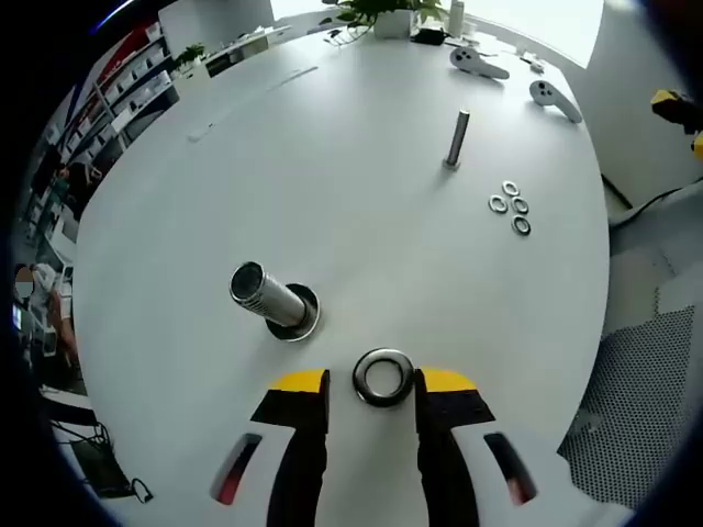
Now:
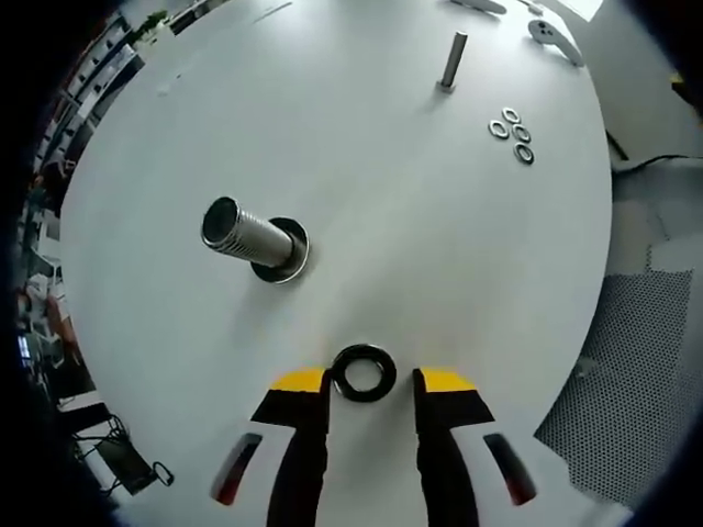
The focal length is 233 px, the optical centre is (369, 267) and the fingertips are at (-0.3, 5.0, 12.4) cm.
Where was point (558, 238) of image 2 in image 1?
[553, 302]
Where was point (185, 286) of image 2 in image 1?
[198, 326]
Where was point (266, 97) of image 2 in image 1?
[288, 163]
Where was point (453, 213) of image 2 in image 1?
[452, 286]
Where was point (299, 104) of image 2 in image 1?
[318, 175]
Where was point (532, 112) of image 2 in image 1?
[530, 182]
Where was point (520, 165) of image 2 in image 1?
[517, 237]
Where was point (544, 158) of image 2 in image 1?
[541, 226]
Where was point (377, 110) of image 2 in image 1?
[387, 187]
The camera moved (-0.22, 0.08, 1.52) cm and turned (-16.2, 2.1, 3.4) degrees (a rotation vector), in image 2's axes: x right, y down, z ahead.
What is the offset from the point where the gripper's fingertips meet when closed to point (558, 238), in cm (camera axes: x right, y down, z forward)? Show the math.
In image 1: (553, 302)
Lens distortion: too large to triangulate
Estimated depth ≈ 13.1 cm
Right of the camera ≈ 14.1 cm
Down from the camera ≈ -2.2 cm
From the fingertips = (right, down, depth) − fingertips = (14.1, -2.2, 13.1) − (-0.3, 5.0, 12.4) = (14.4, -7.2, 0.7) cm
Between the fingers? no
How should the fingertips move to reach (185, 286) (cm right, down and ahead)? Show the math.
In image 1: (198, 326)
Lens distortion: too large to triangulate
Estimated depth ≈ 13.0 cm
Right of the camera ≈ -13.5 cm
Down from the camera ≈ 1.3 cm
From the fingertips = (right, down, depth) − fingertips = (-13.5, 1.3, 13.0) − (-0.3, 5.0, 12.4) = (-13.2, -3.7, 0.6) cm
Between the fingers? no
